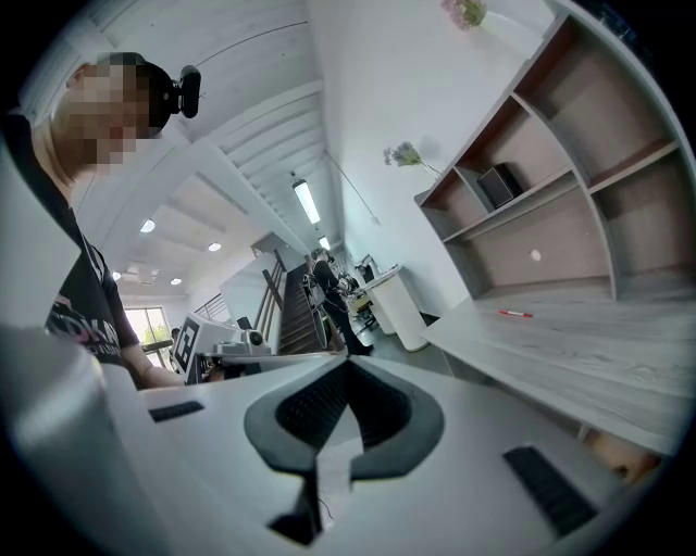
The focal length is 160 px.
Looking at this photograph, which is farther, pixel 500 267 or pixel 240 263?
pixel 240 263

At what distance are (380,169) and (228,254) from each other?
16.091ft

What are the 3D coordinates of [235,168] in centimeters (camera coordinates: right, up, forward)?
(-89.1, 84.2, 101.2)

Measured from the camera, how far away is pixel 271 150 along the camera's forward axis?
1102 millimetres

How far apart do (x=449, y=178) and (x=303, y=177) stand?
1.635 m

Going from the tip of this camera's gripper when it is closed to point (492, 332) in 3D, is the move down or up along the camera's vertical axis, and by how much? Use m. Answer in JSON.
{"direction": "down", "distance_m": 0.080}

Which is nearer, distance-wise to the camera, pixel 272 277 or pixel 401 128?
pixel 401 128

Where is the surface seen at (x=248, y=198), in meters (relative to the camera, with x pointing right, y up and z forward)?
(-0.924, 0.715, 1.305)

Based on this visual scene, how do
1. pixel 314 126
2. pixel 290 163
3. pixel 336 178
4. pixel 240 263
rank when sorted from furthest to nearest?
pixel 240 263
pixel 336 178
pixel 290 163
pixel 314 126

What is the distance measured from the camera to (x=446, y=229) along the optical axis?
20.20 inches

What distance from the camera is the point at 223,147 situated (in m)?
0.834

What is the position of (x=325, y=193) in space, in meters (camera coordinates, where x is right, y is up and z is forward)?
(-0.300, 1.083, 2.041)

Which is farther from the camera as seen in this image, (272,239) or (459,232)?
(272,239)

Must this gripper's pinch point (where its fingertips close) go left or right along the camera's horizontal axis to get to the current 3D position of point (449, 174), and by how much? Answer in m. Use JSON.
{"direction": "right", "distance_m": 0.274}

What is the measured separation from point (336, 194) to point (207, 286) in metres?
4.408

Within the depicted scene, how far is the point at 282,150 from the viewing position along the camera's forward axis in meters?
1.157

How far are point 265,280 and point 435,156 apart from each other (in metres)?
3.409

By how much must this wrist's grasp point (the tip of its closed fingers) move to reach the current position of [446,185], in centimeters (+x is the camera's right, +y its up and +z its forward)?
(30.6, 32.8, 31.4)

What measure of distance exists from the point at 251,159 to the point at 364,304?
1.625m

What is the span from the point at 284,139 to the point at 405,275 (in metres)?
1.520

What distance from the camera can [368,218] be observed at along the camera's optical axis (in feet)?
4.749

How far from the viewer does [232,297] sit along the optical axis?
2040mm

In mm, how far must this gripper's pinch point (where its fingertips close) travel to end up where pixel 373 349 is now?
1450

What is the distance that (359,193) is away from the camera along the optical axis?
1310 millimetres

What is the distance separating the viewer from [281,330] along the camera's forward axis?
8.550 feet

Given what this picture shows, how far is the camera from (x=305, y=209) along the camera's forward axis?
1.736 metres

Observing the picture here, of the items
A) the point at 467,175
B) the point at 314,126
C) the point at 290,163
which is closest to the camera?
the point at 467,175
